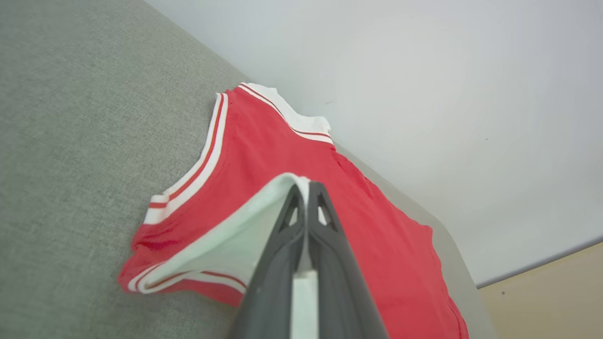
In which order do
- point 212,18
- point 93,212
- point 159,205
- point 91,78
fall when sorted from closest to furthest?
1. point 93,212
2. point 159,205
3. point 91,78
4. point 212,18

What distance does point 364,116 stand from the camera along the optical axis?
635 mm

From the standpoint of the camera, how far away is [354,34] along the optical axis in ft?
1.71

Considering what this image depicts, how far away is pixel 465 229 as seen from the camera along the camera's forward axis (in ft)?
3.10

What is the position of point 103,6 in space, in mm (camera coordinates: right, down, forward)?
(-204, -169, 276)

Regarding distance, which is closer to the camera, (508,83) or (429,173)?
(508,83)

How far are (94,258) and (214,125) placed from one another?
0.517ft

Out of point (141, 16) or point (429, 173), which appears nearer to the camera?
point (141, 16)

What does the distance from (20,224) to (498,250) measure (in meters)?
1.35

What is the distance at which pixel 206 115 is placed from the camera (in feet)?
0.91

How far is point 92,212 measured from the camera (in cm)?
15.9

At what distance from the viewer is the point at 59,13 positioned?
22.9cm

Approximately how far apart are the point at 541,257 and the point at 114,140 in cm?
154.8

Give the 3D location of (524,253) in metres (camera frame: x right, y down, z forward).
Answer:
(0.931, 0.348, 1.074)

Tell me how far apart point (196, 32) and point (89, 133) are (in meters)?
0.39

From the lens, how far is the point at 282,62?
0.55 metres

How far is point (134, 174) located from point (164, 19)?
0.26m

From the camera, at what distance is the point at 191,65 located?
1.055 feet

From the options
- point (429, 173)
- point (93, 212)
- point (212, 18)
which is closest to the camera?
point (93, 212)

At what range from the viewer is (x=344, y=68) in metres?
0.56

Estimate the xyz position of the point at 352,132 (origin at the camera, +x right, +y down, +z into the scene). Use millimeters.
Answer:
(124, -89, 658)

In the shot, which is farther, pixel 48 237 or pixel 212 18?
pixel 212 18

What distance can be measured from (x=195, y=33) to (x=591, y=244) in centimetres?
167.6
